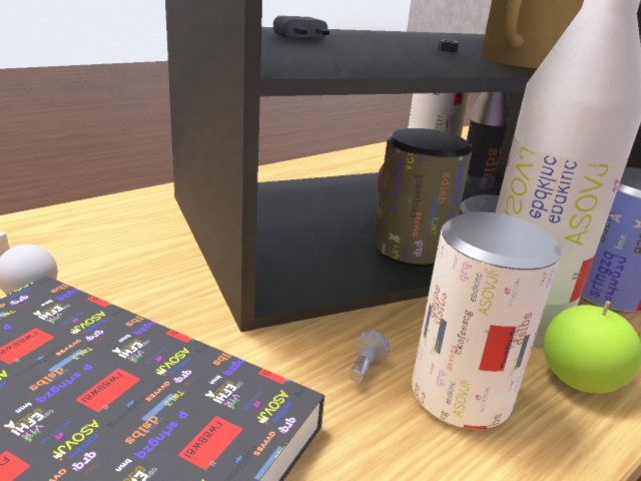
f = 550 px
Which one is more distant from the lens: the ball located at (25, 267) or the can located at (482, 317)? Reply in plain English. The ball is farther.
Which one is more distant from the lens: the spot at (148, 398) or the spot at (333, 371)? Reply in plain English. The spot at (333, 371) is farther.
Which one is more distant from the lens: the bottle located at (487, 137) or the spot at (96, 335)? Reply in plain English. The bottle located at (487, 137) is farther.
Determine the distance from the can located at (482, 317) to the ball located at (25, 267). No need to be exact. Reply in plain English. I'd say 323 millimetres.
Please tell me the depth of the spot at (303, 448) as seen from the camera. No need to be exact. Reply in plain English. Approximately 316 millimetres.
Could you estimate how far the spot at (634, 63) is from the camera? No need to be exact. Reply in plain English. About 338 millimetres from the camera.
Guess how far the spot at (126, 330) is from the lens. No need to be exact. Reply in plain English. 359 millimetres or so.
